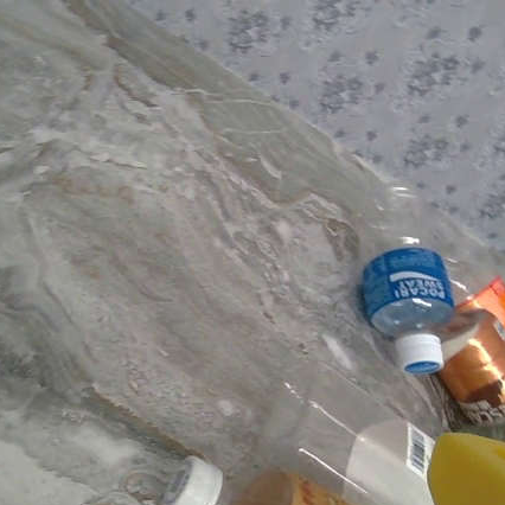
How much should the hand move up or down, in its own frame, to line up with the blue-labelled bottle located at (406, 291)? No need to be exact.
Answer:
Down 8 cm.
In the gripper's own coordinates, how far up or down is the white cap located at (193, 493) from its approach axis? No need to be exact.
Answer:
Down 11 cm.
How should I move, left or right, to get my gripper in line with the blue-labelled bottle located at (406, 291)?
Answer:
Right.
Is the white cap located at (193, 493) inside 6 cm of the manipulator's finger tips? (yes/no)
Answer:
No.
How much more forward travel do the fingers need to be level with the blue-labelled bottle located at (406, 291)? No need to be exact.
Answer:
24 cm.
